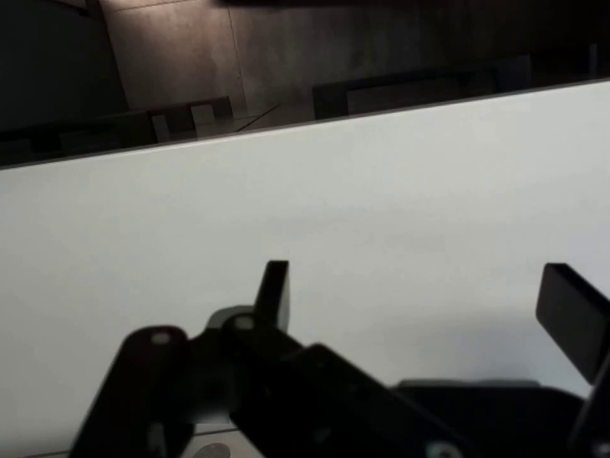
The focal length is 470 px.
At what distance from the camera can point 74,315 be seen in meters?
0.413

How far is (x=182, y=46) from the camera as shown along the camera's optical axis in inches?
62.49

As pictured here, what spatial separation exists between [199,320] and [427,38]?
1431mm

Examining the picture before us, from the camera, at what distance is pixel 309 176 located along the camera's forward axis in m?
0.371

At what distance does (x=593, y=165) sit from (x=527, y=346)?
0.167 metres

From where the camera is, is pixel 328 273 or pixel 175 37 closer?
pixel 328 273

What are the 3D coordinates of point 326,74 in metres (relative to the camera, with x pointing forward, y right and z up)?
(1.592, 0.073, 0.526)

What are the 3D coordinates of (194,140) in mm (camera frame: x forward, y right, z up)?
(371, -86, 69)

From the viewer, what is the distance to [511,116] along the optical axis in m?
0.352

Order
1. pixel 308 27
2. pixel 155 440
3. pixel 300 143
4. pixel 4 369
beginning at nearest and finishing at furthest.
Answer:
pixel 155 440 < pixel 300 143 < pixel 4 369 < pixel 308 27

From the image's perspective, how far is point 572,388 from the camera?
0.424 metres

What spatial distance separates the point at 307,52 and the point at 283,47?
82mm

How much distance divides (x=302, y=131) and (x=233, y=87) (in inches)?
52.91

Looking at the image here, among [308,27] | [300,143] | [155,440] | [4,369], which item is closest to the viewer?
[155,440]

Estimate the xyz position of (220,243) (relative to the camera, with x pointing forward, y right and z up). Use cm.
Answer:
(39.0, -7.0, -1.2)

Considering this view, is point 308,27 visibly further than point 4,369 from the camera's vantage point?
Yes

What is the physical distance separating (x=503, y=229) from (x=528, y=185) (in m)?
0.040

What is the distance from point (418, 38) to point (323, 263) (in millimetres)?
1380

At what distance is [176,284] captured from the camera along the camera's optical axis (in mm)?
402

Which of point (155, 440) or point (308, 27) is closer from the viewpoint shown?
point (155, 440)

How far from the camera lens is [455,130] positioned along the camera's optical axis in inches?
14.05

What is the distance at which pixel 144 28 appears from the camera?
1576 mm

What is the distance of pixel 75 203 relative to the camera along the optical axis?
1.253 feet
